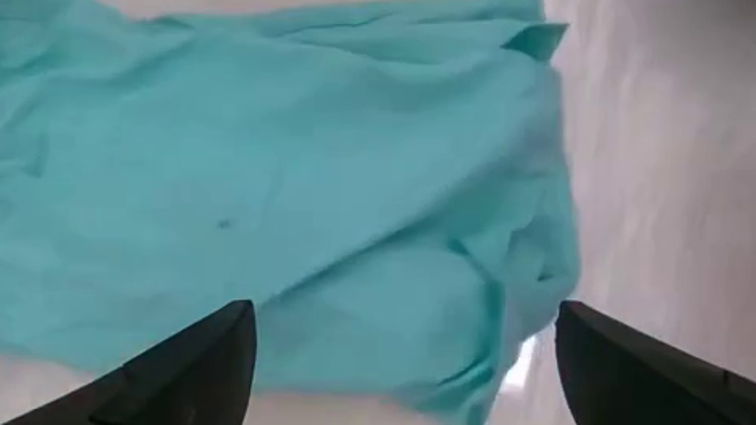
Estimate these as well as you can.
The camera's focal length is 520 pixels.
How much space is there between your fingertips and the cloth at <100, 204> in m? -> 0.312
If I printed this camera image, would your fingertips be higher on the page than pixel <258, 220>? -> no
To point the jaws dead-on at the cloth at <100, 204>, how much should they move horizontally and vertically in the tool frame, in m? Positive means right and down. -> (-0.187, 0.048)
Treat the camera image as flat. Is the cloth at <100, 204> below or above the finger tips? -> above
